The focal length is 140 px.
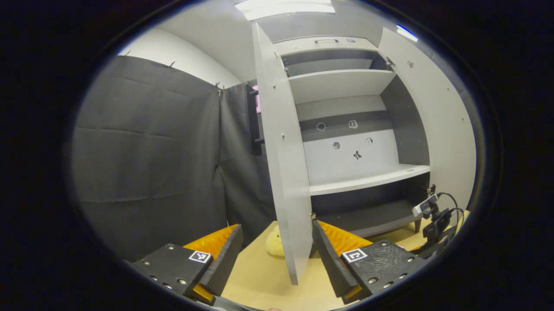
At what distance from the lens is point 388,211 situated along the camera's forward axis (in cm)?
39.7

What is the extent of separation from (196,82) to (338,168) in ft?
4.471

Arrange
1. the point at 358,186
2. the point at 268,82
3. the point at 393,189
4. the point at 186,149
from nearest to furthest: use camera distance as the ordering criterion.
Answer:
1. the point at 268,82
2. the point at 358,186
3. the point at 393,189
4. the point at 186,149

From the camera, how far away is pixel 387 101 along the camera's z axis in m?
0.515

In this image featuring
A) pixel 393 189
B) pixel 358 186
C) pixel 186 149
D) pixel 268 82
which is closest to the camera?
pixel 268 82

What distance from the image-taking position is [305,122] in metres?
0.686

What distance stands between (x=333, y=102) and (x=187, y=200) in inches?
41.80

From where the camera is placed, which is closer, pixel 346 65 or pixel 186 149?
pixel 346 65

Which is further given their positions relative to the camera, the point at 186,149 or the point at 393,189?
the point at 186,149

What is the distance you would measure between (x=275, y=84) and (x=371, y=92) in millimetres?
648

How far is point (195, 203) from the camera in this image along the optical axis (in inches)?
28.62

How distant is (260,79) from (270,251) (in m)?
0.786

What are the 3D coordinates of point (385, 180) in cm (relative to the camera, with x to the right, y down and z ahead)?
(34.3, 8.0, 33.1)

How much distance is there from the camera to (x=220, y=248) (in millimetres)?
86

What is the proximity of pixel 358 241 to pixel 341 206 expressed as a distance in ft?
1.963

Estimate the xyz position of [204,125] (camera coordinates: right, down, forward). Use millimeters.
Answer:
(-571, -292, 963)

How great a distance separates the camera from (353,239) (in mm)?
86

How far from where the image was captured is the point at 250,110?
24.1 centimetres

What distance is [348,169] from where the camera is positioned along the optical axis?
0.625 m

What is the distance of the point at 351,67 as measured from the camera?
56.0cm

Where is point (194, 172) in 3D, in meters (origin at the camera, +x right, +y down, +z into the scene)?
(-0.540, 0.110, 0.799)

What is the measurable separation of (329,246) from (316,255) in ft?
1.567
